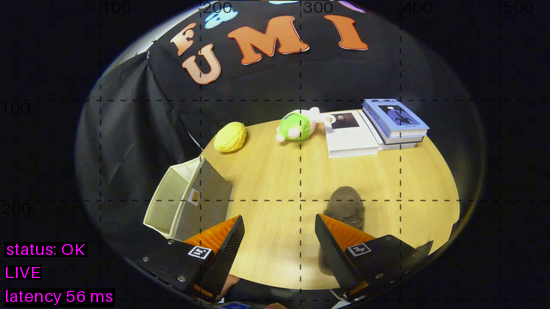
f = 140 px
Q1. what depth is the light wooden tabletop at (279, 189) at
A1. 39.0 centimetres.

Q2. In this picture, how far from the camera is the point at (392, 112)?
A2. 32.8 centimetres.

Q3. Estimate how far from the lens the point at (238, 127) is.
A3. 61.9 centimetres.

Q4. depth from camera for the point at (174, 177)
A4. 39.7 centimetres.

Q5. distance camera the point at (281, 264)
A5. 22.4 centimetres.

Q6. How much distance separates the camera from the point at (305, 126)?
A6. 44.8 centimetres.

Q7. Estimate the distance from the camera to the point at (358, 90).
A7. 54.8 centimetres.

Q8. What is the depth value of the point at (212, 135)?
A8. 102.6 centimetres.

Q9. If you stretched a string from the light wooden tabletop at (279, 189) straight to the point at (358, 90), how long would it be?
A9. 66.4 centimetres.

